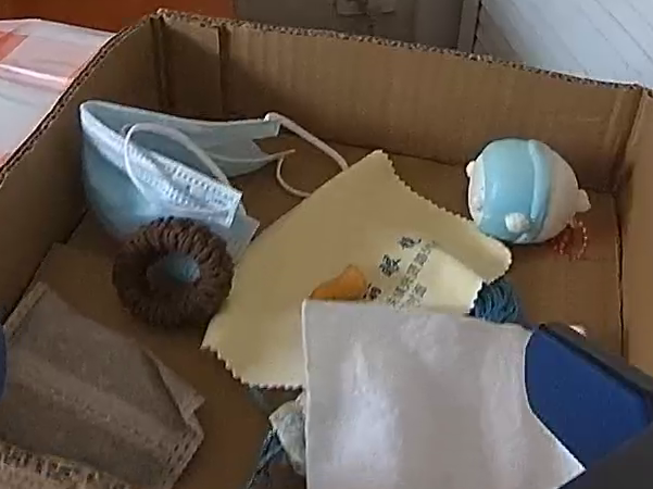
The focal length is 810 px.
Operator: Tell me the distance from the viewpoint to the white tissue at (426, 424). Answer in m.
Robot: 0.251 m.
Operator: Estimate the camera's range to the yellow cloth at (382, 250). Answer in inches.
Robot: 13.5 in.
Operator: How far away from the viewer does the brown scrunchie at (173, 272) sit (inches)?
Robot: 12.4 in.
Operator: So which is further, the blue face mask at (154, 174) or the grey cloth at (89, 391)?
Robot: The blue face mask.
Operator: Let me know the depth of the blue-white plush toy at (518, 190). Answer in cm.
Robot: 32.8 cm.
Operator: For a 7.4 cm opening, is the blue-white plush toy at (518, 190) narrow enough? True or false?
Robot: True.
